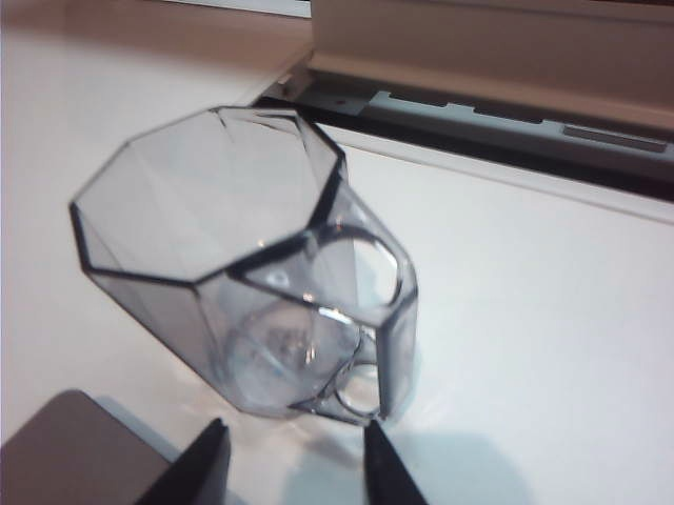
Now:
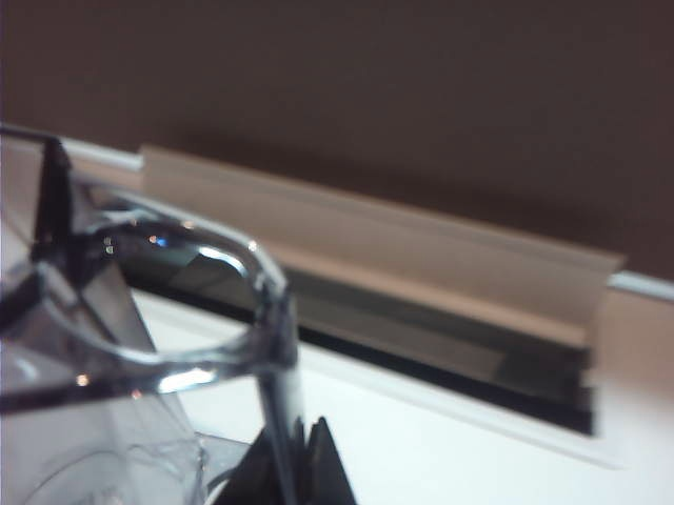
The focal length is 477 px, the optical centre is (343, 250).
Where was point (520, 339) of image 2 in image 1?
out of view
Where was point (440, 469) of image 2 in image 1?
out of view
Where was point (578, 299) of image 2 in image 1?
out of view
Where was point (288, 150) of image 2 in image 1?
out of view
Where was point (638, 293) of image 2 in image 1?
out of view
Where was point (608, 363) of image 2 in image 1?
out of view
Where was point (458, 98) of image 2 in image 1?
out of view
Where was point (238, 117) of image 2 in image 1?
out of view
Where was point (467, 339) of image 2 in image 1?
out of view
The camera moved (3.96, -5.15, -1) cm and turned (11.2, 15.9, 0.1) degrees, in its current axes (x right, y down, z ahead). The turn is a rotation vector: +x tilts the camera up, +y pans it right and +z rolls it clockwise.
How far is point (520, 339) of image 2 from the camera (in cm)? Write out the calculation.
Match in image 1: out of view, so can't triangulate
Estimated depth ≈ 31.8 cm
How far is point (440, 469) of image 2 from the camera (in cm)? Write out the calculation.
Match in image 1: out of view, so can't triangulate
Estimated depth ≈ 24.6 cm
